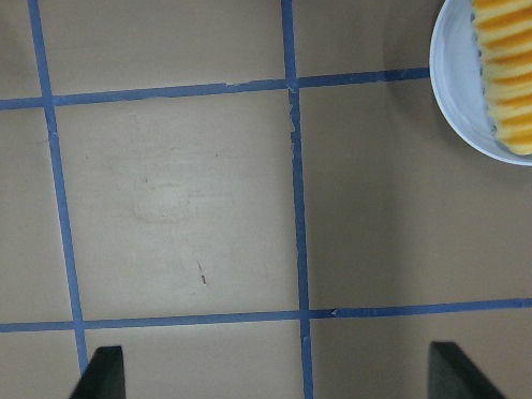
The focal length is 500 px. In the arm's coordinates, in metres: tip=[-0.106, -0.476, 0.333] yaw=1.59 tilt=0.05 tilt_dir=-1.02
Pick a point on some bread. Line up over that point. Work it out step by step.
Bread: at (528, 98)
Spot straight below the gripper: (264, 186)
Error right in the picture ~ 0.228 m
Error up in the picture ~ 0.081 m
Picture right, in the arm's axes = (cos(yaw), sin(yaw)) = (cos(1.59), sin(1.59)) = (-0.019, 1.000)
Picture up, in the arm's axes = (-sin(yaw), cos(yaw)) = (-1.000, -0.019)
Move = error right * picture right + error up * picture up = 0.228 * (-0.019, 1.000) + 0.081 * (-1.000, -0.019) = (-0.085, 0.226) m
New position = tip + move = (-0.106, -0.476) + (-0.085, 0.226) = (-0.191, -0.250) m
Length of the move = sqrt((-0.085)**2 + 0.226**2) = 0.241 m
Lined up before the move (within 0.02 m)? 0.241 >= 0.02, so no
